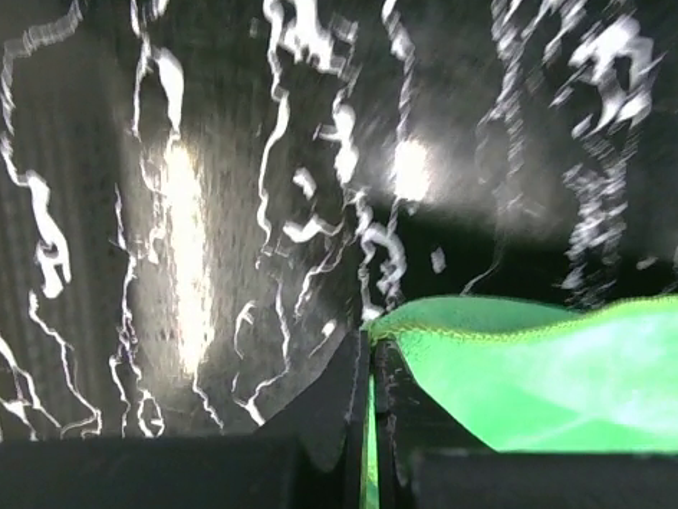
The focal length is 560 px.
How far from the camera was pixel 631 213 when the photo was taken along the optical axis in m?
0.253

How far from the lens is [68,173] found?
23.9 cm

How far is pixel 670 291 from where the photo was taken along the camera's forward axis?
0.265 metres

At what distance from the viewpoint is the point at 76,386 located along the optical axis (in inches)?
10.50

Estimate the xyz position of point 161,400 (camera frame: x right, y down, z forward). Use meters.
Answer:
(-0.084, 0.070, 0.271)

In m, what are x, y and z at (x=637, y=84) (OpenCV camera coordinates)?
(0.130, -0.074, 0.236)

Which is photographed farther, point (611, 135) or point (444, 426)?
point (611, 135)

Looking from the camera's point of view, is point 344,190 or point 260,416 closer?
point 344,190

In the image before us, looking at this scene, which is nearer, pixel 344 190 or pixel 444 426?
pixel 444 426

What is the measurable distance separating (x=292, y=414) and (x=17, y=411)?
234 mm

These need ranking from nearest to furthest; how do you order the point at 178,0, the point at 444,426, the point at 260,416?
the point at 444,426
the point at 178,0
the point at 260,416

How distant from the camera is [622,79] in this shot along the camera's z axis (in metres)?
0.236

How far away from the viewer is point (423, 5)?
0.225 meters

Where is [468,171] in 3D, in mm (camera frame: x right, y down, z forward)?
(57, -36, 245)

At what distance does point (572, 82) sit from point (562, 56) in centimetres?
1.2

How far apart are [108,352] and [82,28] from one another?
0.451ft

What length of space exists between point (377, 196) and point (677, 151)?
0.456 ft

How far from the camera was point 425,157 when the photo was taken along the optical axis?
0.242 meters

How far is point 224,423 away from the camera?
27.6cm

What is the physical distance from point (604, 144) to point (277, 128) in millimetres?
143

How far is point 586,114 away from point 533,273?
75mm

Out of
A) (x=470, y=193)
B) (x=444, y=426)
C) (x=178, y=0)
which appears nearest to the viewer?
(x=444, y=426)

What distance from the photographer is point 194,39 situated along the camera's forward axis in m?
0.226
